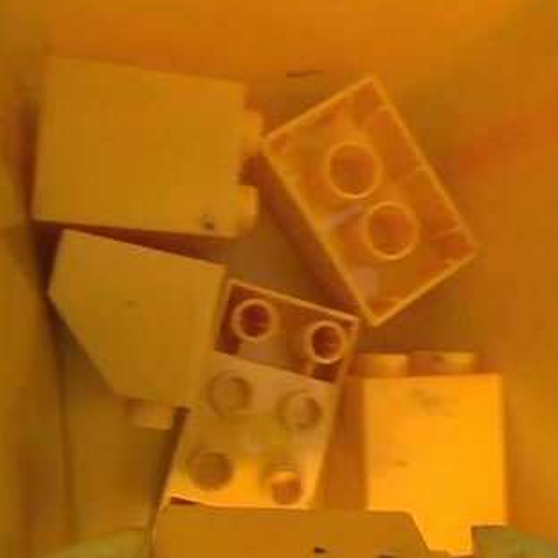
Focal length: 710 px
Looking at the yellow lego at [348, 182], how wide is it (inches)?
1.4 in

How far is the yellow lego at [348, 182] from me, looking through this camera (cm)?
Estimated at 16.0 cm.

